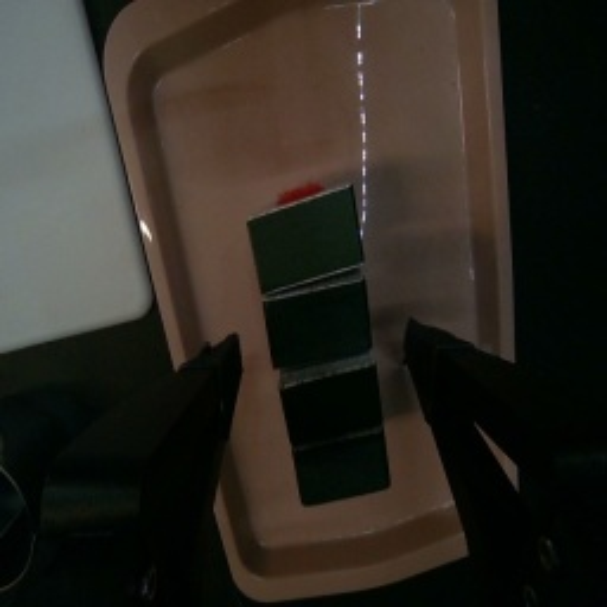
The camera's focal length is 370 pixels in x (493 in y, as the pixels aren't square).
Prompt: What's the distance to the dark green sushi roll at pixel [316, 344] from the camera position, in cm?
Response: About 13.9 centimetres

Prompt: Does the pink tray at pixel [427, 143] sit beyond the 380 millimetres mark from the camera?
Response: No

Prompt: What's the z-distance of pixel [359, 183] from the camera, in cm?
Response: About 17.0 centimetres

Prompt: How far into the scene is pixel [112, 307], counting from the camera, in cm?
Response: About 17.7 centimetres

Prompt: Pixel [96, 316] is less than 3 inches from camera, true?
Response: No

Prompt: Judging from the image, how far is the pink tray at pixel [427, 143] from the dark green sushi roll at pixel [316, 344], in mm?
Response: About 88 millimetres

